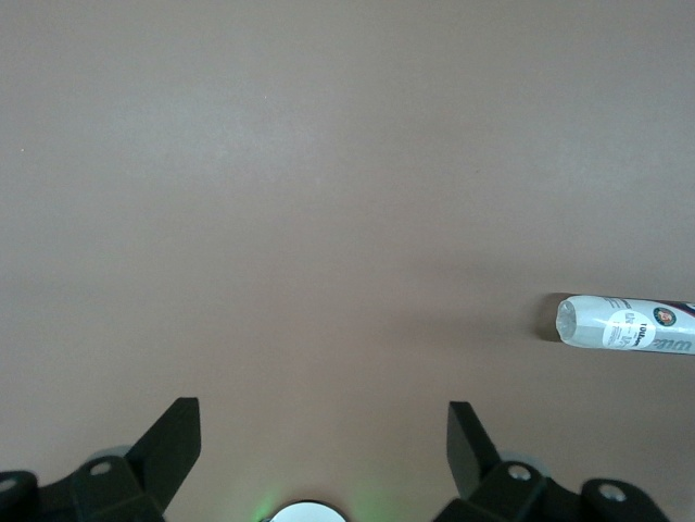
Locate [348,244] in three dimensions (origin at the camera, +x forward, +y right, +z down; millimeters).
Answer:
(630, -4, -32)

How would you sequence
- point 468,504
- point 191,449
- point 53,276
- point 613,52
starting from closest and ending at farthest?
point 468,504, point 191,449, point 613,52, point 53,276

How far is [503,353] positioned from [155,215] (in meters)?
0.57

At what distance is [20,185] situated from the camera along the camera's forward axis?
2.059 ft

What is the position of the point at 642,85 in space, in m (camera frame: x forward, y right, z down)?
(0.582, 0.407, -0.251)

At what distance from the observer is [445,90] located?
0.59 meters

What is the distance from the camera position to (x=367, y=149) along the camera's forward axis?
23.89 inches

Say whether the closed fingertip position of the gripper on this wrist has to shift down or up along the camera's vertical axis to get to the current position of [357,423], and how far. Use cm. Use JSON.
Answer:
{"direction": "down", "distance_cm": 19.2}

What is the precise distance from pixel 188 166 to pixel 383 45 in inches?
12.97

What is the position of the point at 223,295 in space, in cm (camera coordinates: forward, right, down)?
(64.8, -19.7, 4.5)

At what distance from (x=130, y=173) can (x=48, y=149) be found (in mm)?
127

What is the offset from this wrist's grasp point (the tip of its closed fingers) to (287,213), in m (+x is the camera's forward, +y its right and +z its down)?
(0.460, -0.084, -0.139)

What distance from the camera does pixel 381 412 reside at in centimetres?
67.2

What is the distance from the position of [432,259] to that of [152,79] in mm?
482

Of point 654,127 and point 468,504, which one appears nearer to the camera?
point 468,504

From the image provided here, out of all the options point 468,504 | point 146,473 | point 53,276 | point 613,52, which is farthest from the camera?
point 53,276

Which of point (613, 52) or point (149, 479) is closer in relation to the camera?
point (149, 479)

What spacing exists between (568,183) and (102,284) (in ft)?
2.36

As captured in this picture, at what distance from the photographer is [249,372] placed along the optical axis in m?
0.67

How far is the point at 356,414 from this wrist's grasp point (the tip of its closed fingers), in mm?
540

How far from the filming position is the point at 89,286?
65.1 centimetres

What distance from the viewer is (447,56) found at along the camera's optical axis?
583 mm

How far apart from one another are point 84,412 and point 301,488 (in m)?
0.38

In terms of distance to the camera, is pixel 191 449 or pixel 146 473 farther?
pixel 191 449

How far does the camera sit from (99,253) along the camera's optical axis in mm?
642

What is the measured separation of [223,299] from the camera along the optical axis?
0.65 meters

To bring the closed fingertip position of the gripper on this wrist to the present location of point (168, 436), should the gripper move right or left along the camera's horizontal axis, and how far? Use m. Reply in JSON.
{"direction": "left", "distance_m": 0.044}
